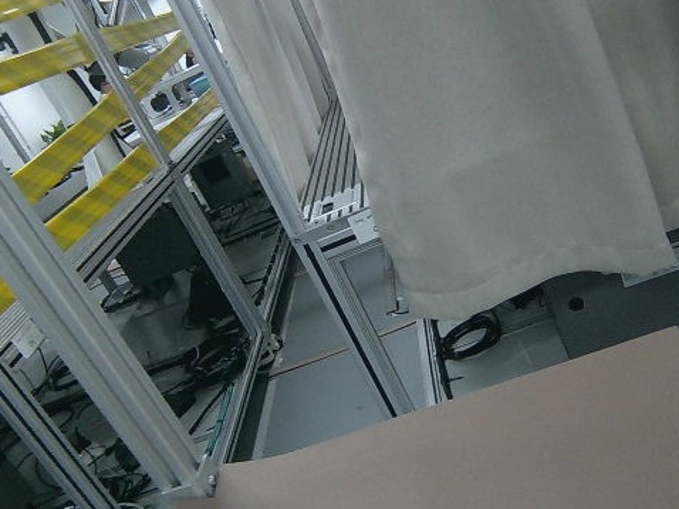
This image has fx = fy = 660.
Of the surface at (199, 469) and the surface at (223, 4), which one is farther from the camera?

the surface at (223, 4)

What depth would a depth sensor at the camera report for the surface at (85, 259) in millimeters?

1606 millimetres

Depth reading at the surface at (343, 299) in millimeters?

1127 millimetres

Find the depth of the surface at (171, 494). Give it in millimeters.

508 millimetres

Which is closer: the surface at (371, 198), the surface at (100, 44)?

the surface at (371, 198)

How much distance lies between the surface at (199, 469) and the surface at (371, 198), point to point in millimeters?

608 millimetres

